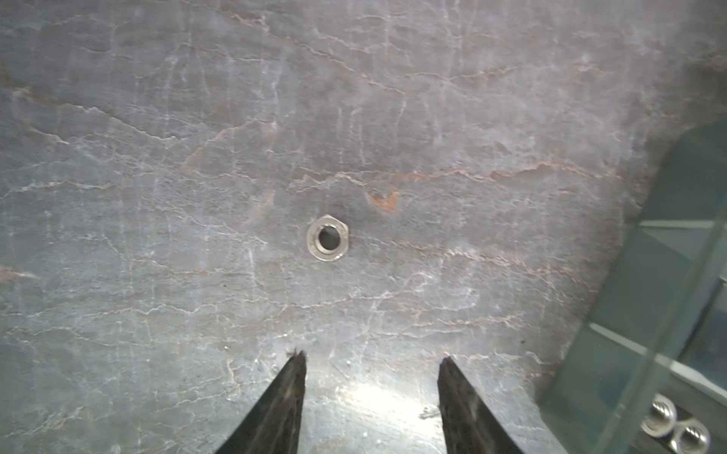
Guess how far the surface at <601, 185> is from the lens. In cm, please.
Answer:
The camera sees the surface at <601, 185> at a depth of 16.1 cm.
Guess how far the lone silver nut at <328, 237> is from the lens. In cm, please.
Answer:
The camera sees the lone silver nut at <328, 237> at a depth of 15.7 cm.
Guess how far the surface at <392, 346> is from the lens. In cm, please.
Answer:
The camera sees the surface at <392, 346> at a depth of 16.0 cm.
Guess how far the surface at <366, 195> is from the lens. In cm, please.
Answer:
The camera sees the surface at <366, 195> at a depth of 15.7 cm.
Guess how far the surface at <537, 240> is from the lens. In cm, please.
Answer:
The camera sees the surface at <537, 240> at a depth of 16.1 cm.
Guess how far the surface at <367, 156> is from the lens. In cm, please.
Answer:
The camera sees the surface at <367, 156> at a depth of 15.7 cm.
